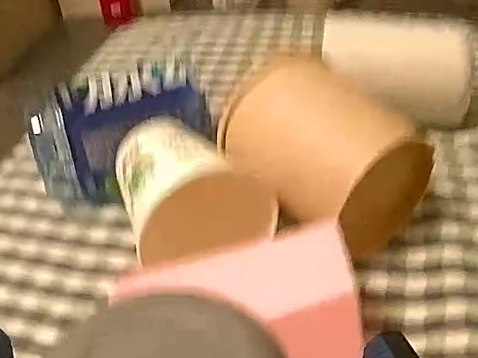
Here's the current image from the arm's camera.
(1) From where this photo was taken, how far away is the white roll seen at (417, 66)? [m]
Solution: 0.325m.
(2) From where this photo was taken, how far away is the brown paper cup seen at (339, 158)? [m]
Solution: 0.240m.
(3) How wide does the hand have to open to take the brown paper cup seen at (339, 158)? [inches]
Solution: 2.7in.
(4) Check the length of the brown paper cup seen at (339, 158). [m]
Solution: 0.114m.
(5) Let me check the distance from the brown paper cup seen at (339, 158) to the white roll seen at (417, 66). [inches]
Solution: 5.3in.
